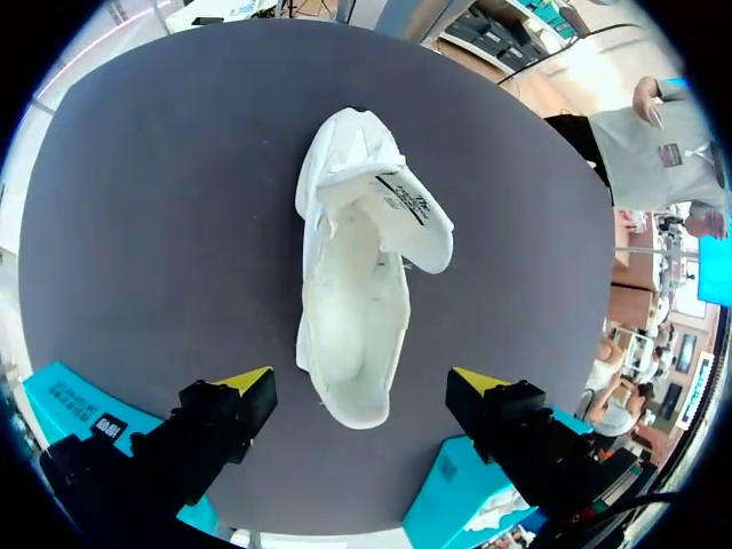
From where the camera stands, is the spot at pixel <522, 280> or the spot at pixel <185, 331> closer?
The spot at pixel <185, 331>
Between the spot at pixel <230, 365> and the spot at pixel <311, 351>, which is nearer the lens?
The spot at pixel <311, 351>
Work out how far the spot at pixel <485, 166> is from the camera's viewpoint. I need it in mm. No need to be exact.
292 mm
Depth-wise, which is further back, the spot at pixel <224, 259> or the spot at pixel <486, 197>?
The spot at pixel <486, 197>
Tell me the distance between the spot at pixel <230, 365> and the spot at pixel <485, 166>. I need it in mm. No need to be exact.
427 mm
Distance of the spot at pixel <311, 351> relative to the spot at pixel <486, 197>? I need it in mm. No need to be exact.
298 mm
